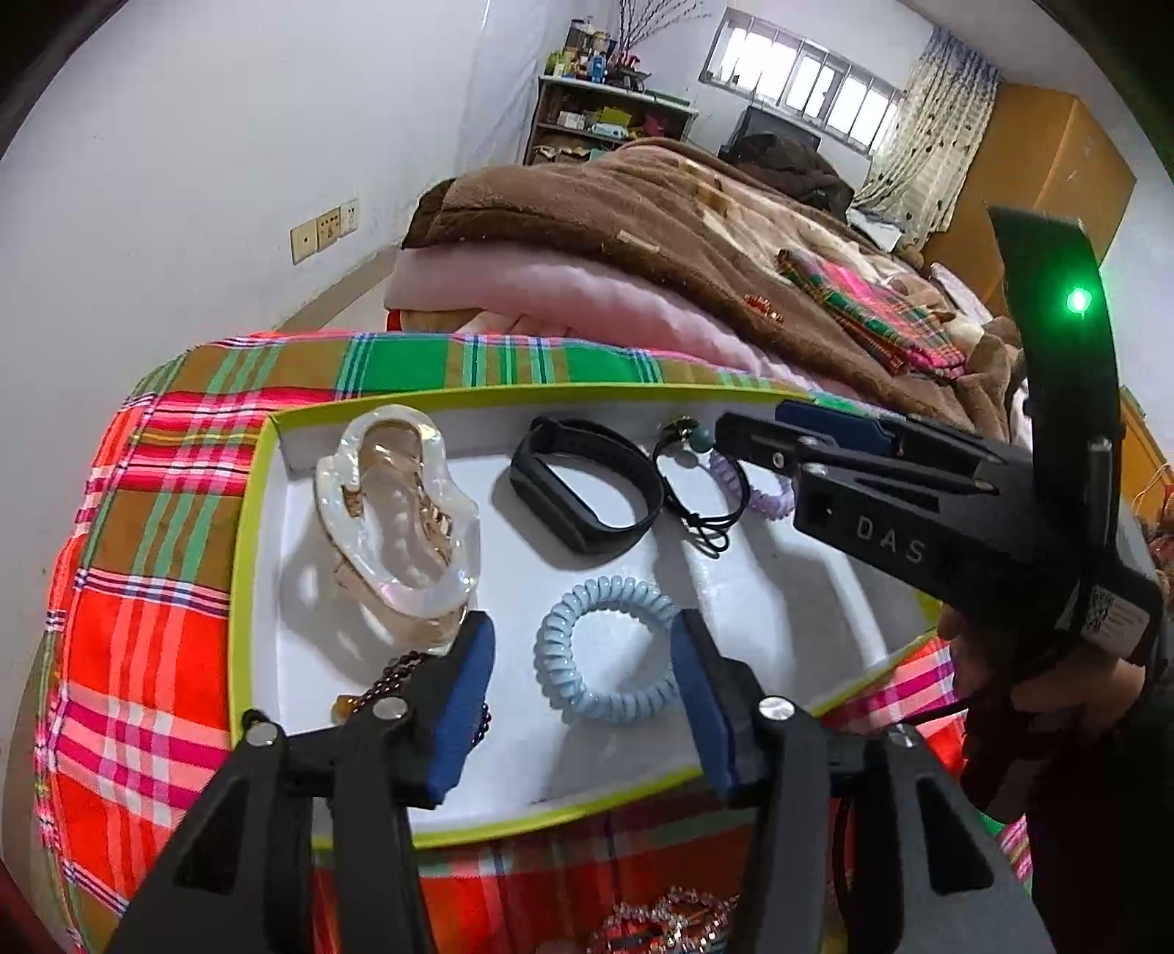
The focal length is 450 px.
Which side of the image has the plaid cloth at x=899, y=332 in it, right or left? right
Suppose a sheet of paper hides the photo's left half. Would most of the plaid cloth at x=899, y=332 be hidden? no
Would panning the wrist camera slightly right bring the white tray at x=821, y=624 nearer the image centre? yes
